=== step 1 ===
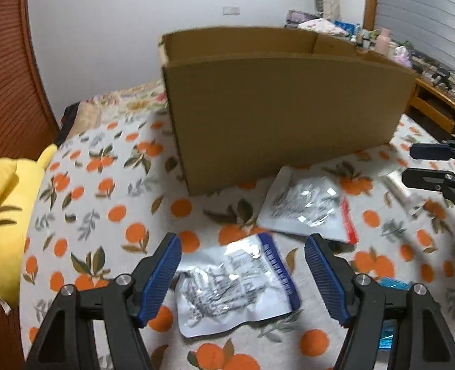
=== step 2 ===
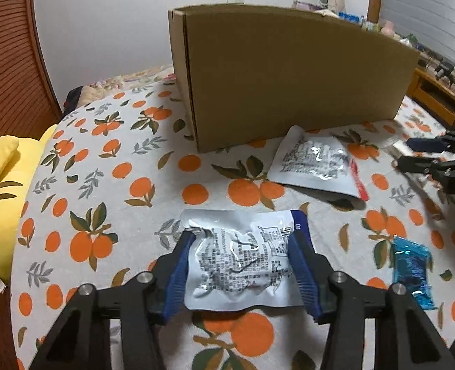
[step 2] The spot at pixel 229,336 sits 97mm from the camera.
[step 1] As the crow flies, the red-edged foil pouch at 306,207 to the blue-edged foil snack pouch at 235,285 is 84mm.
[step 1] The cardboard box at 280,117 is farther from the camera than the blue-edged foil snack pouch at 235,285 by 34mm.
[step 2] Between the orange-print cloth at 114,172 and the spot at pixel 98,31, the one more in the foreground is the orange-print cloth at 114,172.
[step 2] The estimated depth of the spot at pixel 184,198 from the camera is 161mm.
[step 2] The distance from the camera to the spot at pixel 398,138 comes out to 214mm.
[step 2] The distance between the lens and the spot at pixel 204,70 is 133mm.
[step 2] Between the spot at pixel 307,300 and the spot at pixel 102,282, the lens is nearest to the spot at pixel 307,300.
